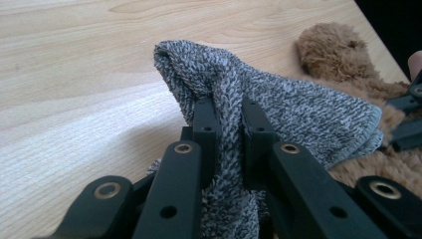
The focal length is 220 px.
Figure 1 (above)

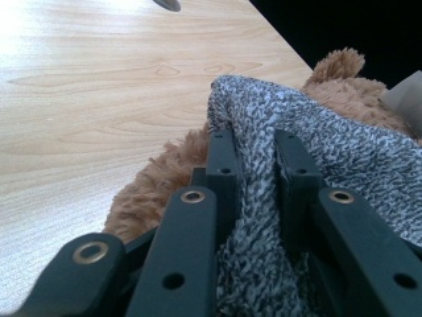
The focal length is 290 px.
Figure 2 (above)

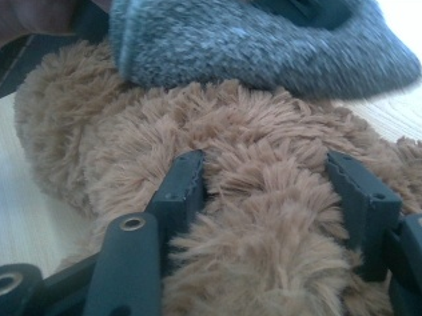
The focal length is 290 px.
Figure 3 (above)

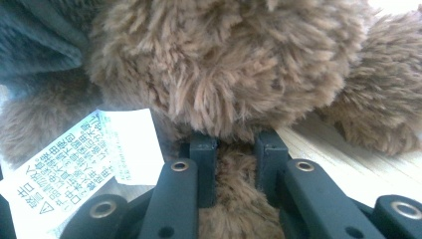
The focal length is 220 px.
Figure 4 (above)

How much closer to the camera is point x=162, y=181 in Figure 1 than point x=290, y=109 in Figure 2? 57 millimeters
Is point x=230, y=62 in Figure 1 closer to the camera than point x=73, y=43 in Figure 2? yes
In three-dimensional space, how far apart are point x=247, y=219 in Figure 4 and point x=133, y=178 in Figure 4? 52 millimeters
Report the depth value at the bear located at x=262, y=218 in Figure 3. 74 millimeters
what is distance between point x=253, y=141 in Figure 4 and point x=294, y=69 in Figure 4 32 millimeters
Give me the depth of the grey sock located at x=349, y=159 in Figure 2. 107 millimeters
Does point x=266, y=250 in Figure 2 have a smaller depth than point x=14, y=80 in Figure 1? yes
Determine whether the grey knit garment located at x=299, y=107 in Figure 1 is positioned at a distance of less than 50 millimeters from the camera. no
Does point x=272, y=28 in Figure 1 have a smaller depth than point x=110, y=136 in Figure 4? no
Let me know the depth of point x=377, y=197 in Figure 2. 101 millimeters
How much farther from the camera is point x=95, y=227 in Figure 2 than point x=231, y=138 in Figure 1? 87 millimeters
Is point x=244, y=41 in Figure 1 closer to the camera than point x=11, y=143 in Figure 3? yes
